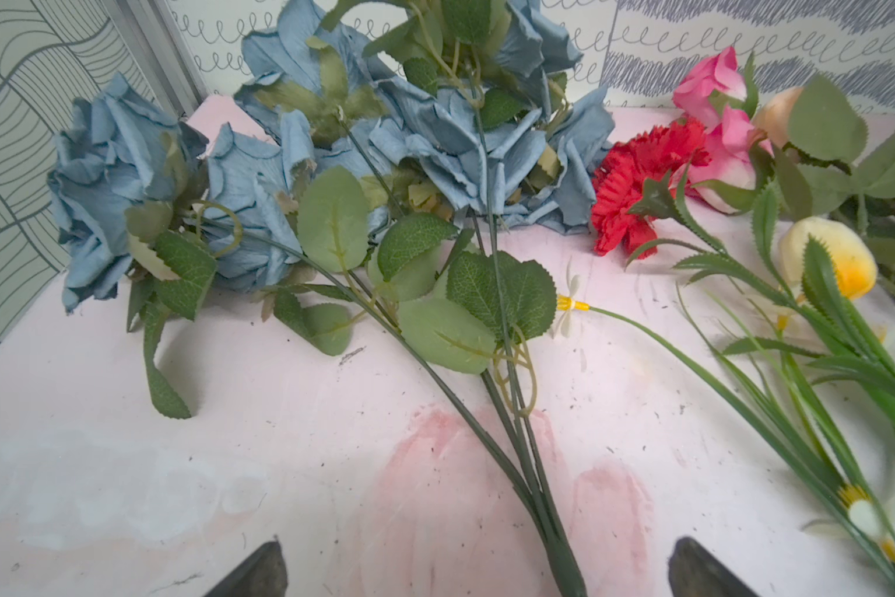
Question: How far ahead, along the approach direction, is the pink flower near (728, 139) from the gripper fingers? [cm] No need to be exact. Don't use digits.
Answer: twenty centimetres

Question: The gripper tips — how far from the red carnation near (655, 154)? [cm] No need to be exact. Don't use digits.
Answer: twenty centimetres

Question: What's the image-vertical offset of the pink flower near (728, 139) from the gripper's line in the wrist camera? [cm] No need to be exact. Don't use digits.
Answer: eight centimetres up

